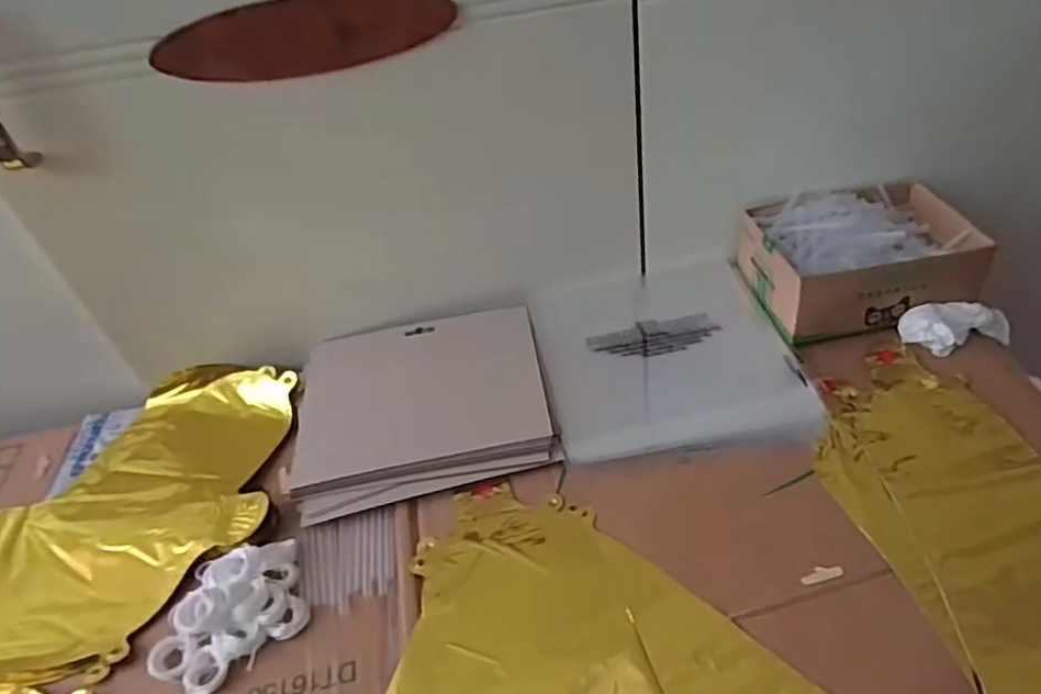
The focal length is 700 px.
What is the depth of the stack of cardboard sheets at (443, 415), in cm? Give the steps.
Opposite edges: (287, 474), (550, 408)
Physical span ≈ 21.7 cm
Span in pixels = √((550 - 287)² + (474 - 408)²) = 271 px
Depth = focal length · physical span / span in pixels = 700 · 21.7 / 271 = 56.1 cm
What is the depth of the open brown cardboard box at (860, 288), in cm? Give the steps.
Opposite edges: (745, 283), (993, 240)
Physical span ≈ 22.7 cm
Span in pixels = √((993 - 745)² + (283 - 240)²) = 252 px
Depth = focal length · physical span / span in pixels = 700 · 22.7 / 252 = 63.1 cm
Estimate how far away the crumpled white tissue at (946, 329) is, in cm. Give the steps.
Opposite edges: (898, 334), (1009, 324)
Physical span ≈ 9.6 cm
Span in pixels = √((1009 - 898)² + (334 - 324)²) = 111 px
Depth = focal length · physical span / span in pixels = 700 · 9.6 / 111 = 60.5 cm
